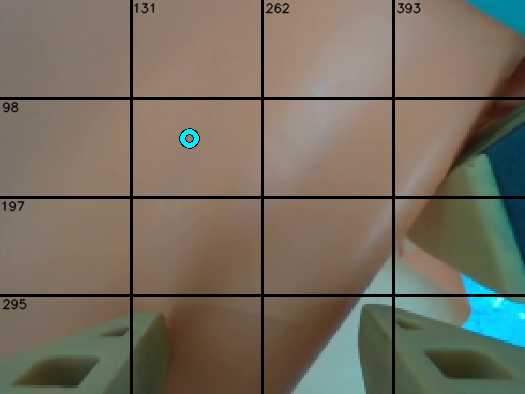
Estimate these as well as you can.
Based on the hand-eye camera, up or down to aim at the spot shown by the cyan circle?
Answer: up
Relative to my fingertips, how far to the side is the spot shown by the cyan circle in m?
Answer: left: 0.017
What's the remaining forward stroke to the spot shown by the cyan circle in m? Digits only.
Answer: 0.020
